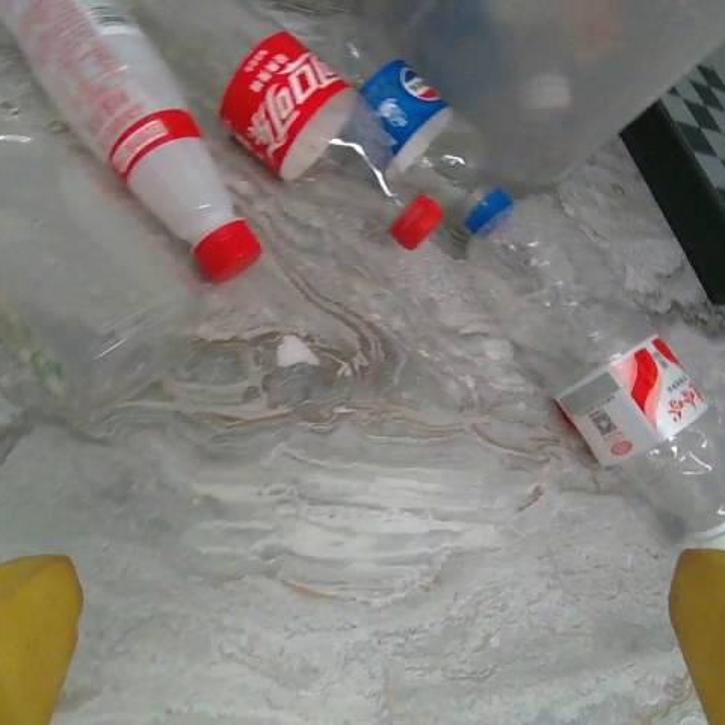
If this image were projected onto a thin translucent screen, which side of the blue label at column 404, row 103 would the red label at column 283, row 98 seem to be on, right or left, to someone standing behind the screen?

Right.

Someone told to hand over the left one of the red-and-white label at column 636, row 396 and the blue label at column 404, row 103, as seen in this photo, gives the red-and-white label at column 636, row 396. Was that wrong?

Yes.

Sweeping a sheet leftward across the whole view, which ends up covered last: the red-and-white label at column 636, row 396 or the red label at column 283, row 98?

The red label.

